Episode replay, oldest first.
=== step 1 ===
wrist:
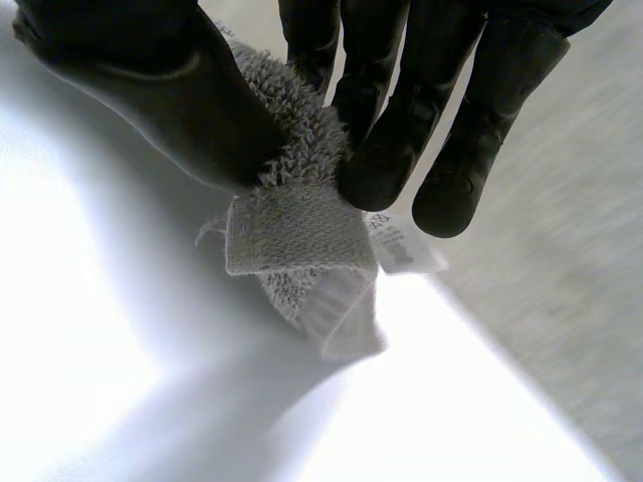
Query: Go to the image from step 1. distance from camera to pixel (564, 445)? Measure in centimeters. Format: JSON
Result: {"value_cm": 52}
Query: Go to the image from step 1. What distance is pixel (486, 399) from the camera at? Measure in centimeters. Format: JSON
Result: {"value_cm": 48}
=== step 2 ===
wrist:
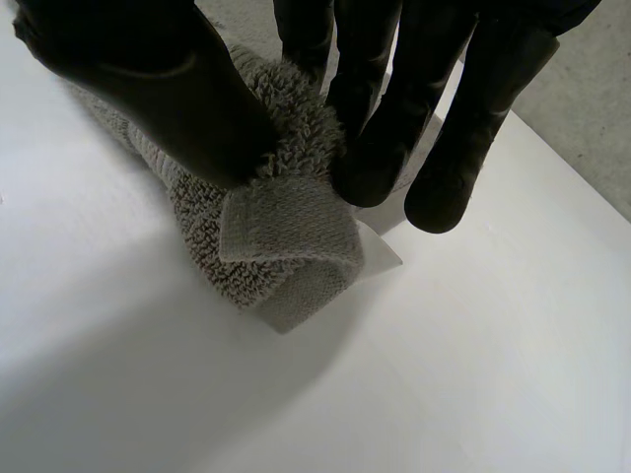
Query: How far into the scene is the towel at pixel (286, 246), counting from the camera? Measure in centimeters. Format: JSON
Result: {"value_cm": 11}
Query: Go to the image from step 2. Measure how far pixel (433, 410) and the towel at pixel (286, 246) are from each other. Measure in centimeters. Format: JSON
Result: {"value_cm": 12}
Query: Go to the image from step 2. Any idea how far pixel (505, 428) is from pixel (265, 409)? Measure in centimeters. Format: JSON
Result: {"value_cm": 13}
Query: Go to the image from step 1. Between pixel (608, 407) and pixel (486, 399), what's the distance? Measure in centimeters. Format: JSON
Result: {"value_cm": 20}
